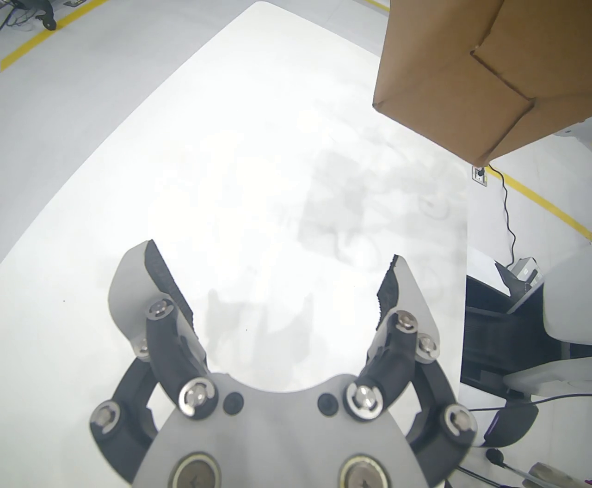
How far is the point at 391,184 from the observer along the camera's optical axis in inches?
15.40

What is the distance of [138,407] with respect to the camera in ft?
0.238

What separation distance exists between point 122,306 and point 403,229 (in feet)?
1.275

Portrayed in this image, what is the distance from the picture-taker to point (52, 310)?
0.701ft

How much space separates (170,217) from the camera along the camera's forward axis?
279 millimetres

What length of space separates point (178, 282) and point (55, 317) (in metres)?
0.126

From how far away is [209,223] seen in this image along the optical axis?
289mm

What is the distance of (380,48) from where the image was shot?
169.9 cm

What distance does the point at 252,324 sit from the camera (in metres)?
0.259

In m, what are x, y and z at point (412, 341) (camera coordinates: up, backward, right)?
(-0.032, -0.075, 0.045)

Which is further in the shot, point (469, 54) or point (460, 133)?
point (460, 133)

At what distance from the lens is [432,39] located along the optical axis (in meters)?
0.081

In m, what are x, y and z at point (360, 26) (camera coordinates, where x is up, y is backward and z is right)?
(1.896, -1.763, 0.663)

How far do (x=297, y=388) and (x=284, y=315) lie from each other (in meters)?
0.082

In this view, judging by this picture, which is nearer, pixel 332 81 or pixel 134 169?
pixel 134 169

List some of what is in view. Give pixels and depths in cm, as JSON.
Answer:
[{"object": "carton", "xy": [467, 78], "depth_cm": 9.1}]

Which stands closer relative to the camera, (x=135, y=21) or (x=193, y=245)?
(x=193, y=245)

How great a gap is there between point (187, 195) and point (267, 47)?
387mm
